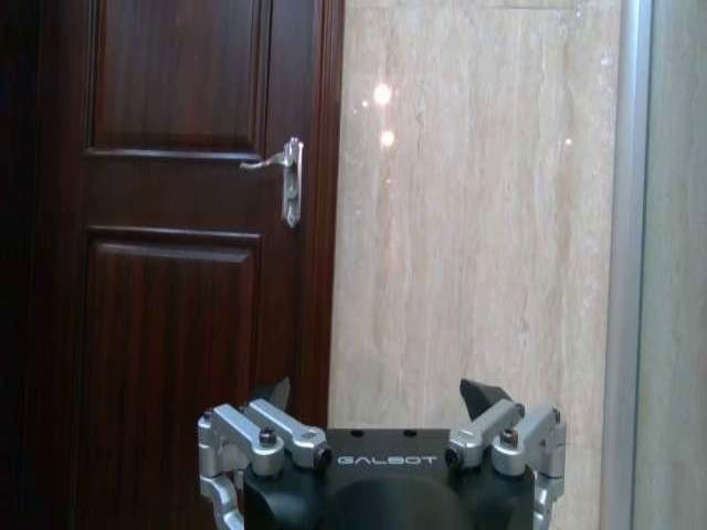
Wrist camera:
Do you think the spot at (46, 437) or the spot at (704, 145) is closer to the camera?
spot at (704, 145)
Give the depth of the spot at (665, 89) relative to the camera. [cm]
58.8
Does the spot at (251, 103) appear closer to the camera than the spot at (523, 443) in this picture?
no
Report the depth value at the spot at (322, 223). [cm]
66.6
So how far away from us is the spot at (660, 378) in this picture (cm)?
59.8
